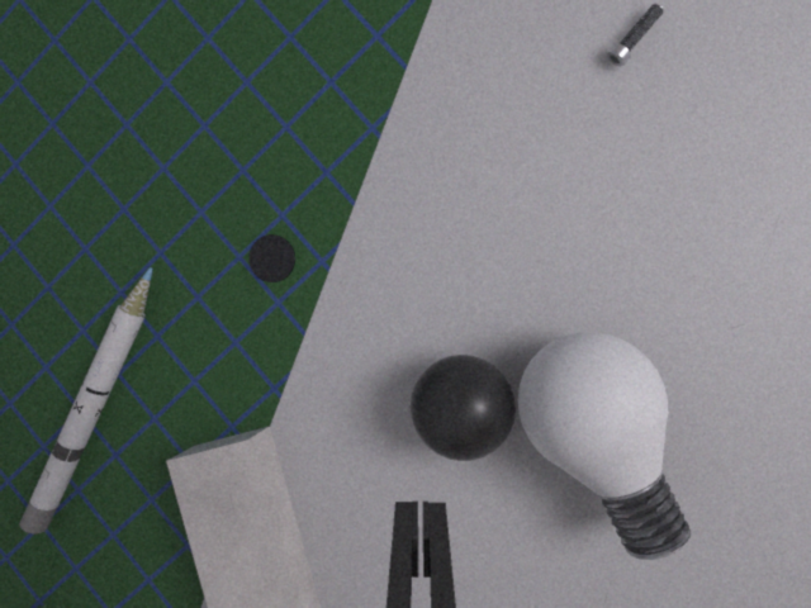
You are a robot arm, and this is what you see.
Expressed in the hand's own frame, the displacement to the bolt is 0.087 m right, 0.145 m up and 0.117 m forward.
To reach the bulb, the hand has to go right.
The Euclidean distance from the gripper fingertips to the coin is 0.162 m.
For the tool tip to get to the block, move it 0.077 m left, 0.060 m down and 0.105 m forward.
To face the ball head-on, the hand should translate 0.016 m right and 0.001 m up.
